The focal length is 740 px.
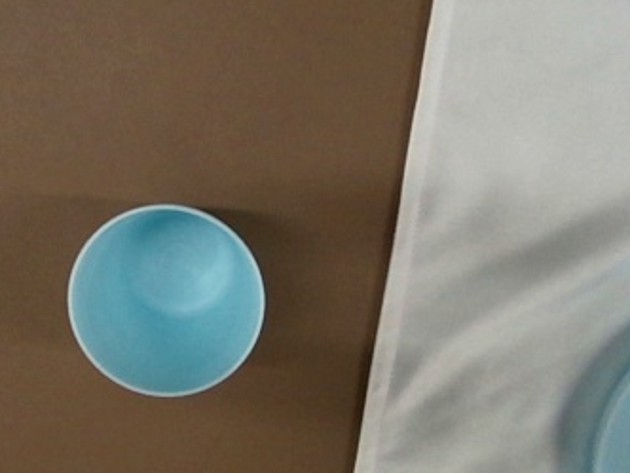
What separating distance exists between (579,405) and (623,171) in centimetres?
11.9

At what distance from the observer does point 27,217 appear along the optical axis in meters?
0.348

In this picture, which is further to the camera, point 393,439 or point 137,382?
point 393,439

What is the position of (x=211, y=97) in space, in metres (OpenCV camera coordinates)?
(-0.050, -0.067, 0.352)

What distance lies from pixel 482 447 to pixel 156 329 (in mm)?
180

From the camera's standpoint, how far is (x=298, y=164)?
36.2cm

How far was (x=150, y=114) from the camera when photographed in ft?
1.145

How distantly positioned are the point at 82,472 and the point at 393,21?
27.5 centimetres

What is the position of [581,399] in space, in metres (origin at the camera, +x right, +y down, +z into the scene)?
(0.134, 0.083, 0.397)

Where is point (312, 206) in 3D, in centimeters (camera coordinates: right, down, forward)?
(-0.2, -1.5, 36.6)

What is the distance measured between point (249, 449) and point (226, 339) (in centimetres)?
8.4

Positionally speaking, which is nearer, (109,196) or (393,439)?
(109,196)

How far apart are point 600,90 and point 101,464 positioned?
31.0cm

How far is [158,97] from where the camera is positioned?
0.348 meters

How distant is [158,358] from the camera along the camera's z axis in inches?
12.55

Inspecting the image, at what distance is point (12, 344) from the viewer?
35.6cm

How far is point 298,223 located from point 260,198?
2.2cm

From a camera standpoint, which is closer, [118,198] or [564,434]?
[118,198]

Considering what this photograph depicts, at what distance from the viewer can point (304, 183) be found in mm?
364

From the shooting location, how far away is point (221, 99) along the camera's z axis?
0.352 meters

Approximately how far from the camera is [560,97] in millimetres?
374

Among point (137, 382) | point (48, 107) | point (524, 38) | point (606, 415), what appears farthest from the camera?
point (606, 415)

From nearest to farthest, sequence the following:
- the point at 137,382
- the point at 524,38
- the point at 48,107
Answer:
the point at 137,382, the point at 48,107, the point at 524,38
